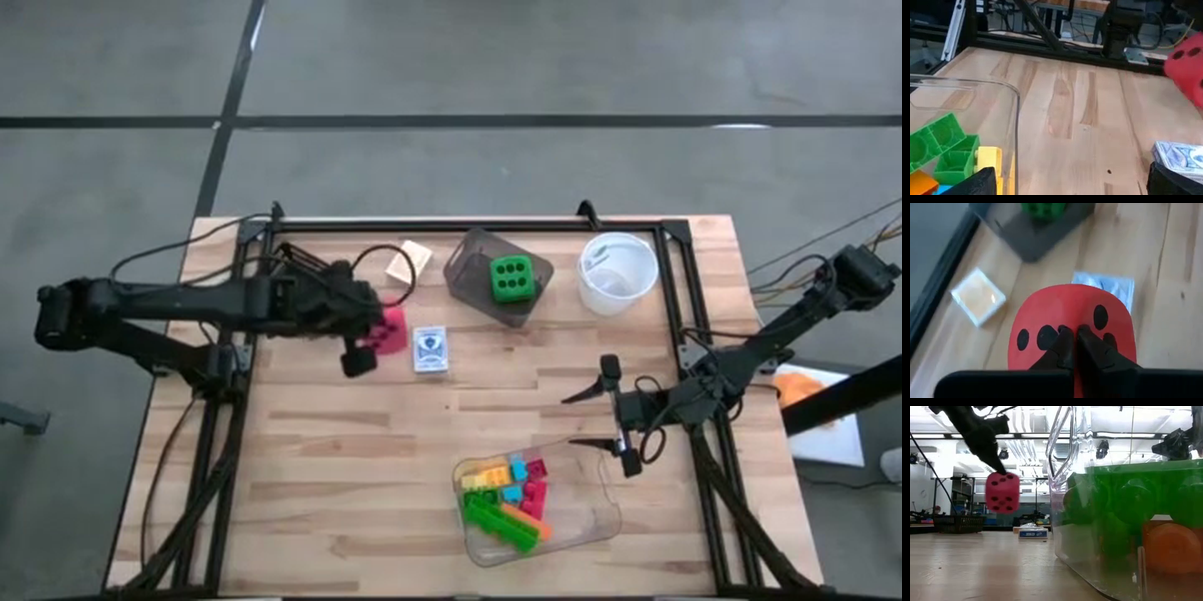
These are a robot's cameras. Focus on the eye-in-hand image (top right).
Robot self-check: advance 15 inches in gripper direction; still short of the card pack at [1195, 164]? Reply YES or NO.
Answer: NO
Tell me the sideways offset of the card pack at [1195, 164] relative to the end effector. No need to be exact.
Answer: Right: 7 inches
